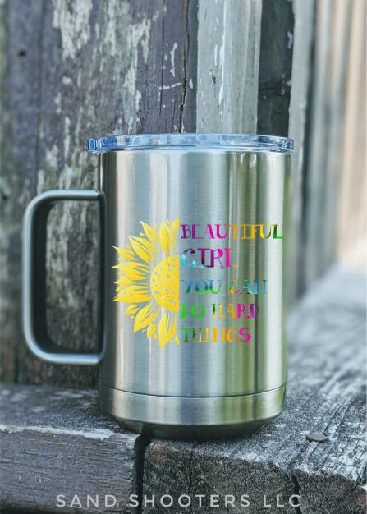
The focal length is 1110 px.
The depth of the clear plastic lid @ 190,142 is 47 centimetres.
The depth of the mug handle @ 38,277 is 52 centimetres.
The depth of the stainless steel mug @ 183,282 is 47 centimetres.
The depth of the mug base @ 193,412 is 47 centimetres.
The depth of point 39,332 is 52 centimetres.
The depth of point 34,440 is 50 centimetres.
